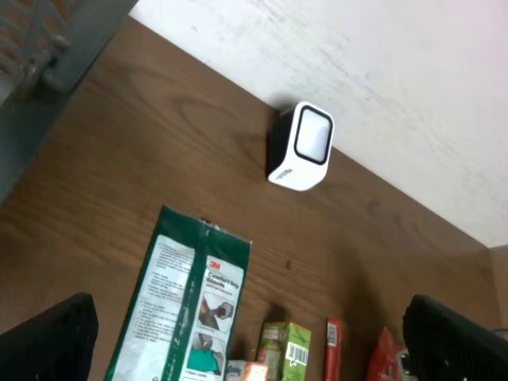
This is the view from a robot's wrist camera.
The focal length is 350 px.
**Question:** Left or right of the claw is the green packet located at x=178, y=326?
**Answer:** left

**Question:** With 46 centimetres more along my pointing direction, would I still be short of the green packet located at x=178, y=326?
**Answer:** nope

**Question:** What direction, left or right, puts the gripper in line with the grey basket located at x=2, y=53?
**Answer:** left

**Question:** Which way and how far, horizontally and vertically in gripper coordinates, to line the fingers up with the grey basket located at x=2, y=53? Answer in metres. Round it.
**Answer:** left: 0.23 / up: 0.05

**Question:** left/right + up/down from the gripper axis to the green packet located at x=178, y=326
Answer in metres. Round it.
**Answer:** left: 0.08 / down: 0.24

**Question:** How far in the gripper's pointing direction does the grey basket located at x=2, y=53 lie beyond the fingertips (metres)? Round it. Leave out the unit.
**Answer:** 0.27

